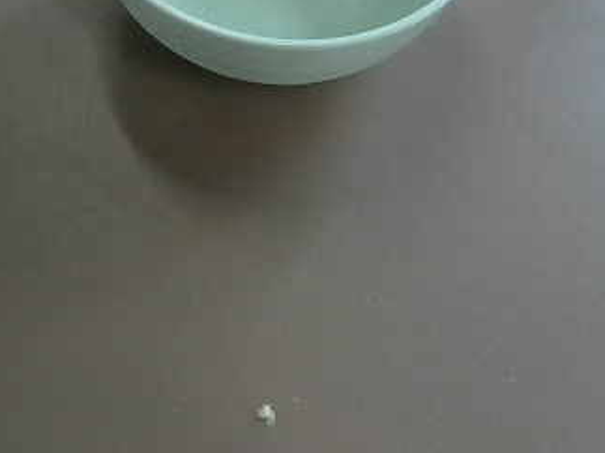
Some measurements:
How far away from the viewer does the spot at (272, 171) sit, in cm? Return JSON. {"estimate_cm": 29.2}
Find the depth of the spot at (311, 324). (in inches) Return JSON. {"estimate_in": 10.8}
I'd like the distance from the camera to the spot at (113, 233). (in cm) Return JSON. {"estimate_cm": 27.6}
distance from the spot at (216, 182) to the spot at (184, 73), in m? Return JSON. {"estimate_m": 0.044}
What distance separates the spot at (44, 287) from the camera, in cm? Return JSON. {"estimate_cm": 26.6}
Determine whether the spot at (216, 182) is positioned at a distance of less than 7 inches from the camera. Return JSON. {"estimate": false}
